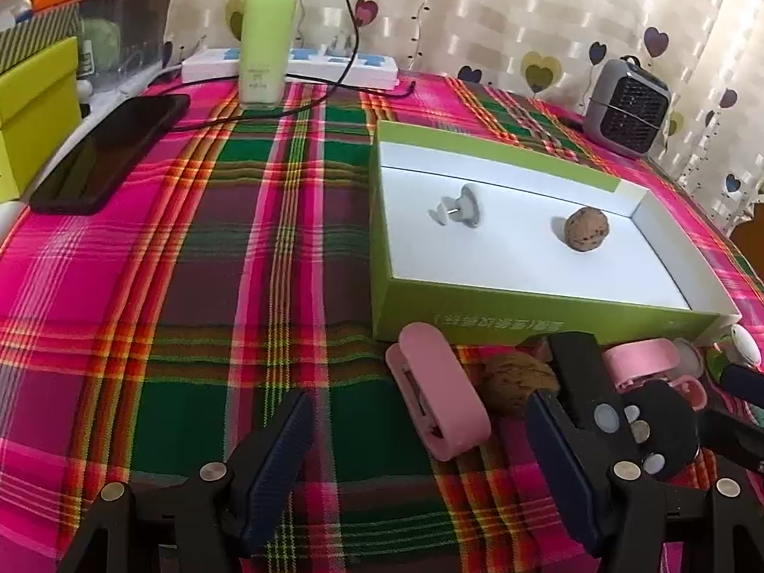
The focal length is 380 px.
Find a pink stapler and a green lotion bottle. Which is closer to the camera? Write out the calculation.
Pink stapler: pixel (443, 396), depth: about 11.9 cm
Green lotion bottle: pixel (266, 25), depth: about 22.7 cm
Comparison: 11.9 < 22.7
Answer: pink stapler
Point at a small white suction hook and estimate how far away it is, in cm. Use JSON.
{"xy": [457, 207], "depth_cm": 22.6}
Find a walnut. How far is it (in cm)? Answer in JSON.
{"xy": [587, 228], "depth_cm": 22.4}
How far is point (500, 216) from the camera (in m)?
0.239
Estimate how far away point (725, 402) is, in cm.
17.5
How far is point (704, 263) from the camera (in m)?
0.221
